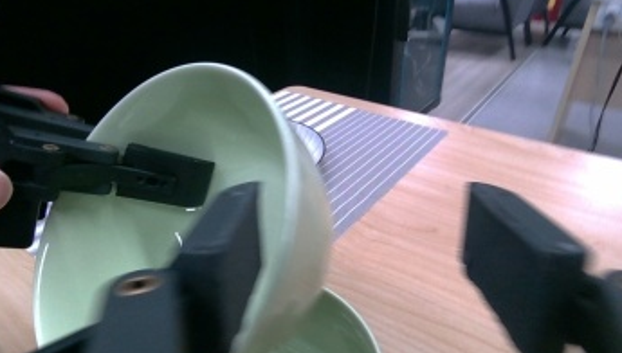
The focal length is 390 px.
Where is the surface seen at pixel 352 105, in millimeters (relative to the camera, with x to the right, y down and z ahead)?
(67, -114, 630)

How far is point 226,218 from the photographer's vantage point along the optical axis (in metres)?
0.081

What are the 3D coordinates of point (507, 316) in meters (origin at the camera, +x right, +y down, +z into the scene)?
(0.040, 0.028, 0.076)

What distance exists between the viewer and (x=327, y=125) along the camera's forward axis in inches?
22.32

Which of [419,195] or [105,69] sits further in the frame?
[105,69]

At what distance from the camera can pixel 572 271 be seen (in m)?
0.064

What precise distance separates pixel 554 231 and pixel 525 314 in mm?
16

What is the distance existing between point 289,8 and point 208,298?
4.693ft

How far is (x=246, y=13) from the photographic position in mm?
1262

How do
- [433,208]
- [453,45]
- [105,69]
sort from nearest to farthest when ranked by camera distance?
[433,208]
[105,69]
[453,45]

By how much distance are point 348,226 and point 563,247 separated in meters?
0.312

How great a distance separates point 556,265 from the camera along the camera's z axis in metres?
0.064

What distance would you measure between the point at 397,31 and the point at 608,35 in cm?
69.6

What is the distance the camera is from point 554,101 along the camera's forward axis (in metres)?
2.199

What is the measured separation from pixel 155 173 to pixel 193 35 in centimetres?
107.2

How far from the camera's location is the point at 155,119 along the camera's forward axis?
0.594ft

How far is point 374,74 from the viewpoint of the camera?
5.164 ft

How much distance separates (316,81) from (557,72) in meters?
2.000

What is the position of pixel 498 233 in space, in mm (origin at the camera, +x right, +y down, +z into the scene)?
(39, 12, 79)

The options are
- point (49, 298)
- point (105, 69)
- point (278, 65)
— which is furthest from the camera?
point (278, 65)

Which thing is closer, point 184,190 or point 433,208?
point 184,190

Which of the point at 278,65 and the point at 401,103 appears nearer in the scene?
the point at 278,65

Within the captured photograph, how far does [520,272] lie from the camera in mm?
71
